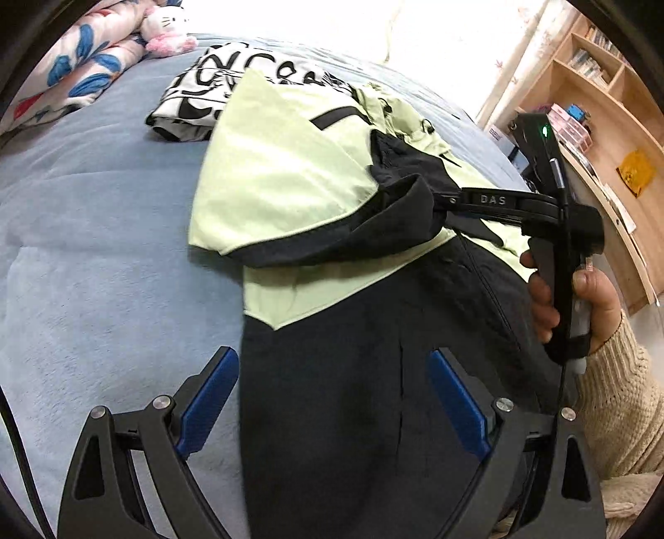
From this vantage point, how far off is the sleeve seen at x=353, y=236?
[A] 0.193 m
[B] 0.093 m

A

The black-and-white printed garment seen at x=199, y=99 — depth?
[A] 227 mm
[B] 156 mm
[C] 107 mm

A

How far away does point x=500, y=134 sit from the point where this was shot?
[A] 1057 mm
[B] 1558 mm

A

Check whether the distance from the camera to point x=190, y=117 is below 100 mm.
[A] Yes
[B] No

B

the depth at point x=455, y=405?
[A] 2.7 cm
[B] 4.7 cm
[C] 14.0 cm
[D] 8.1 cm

D

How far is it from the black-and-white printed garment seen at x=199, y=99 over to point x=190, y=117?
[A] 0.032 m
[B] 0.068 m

A

